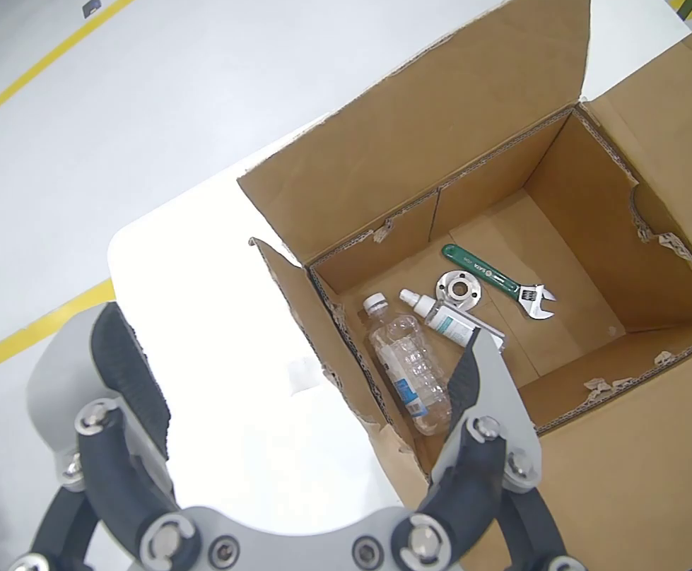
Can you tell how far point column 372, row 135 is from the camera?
28.1 cm from the camera.
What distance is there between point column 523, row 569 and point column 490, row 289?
It comes to 43.2 cm.
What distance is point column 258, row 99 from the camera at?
Roughly 134.0 cm from the viewpoint.
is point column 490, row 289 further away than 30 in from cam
no
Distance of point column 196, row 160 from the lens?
Approximately 132.3 cm.
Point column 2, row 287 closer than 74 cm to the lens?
no
